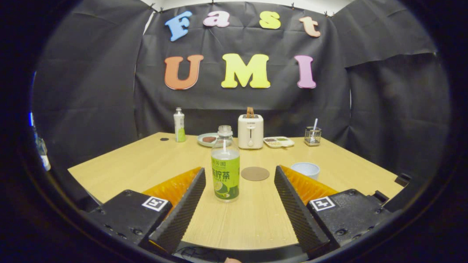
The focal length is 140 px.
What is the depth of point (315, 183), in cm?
9.5
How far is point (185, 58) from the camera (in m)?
0.960
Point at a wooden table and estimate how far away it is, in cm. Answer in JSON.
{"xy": [132, 162], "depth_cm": 38.3}
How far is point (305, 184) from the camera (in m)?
0.098
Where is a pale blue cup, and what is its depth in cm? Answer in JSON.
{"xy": [305, 169], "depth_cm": 28.8}
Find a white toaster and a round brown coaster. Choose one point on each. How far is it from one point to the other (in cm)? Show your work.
White toaster: at (250, 131), depth ≈ 65.9 cm
Round brown coaster: at (255, 173), depth ≈ 41.4 cm
Difference across the image ≈ 11.9 cm
Depth difference = 65.9 - 41.4 = 24.5 cm
Total distance = √(difference across the image² + depth difference²) = √(11.9² + 24.5²) = 27.2 cm
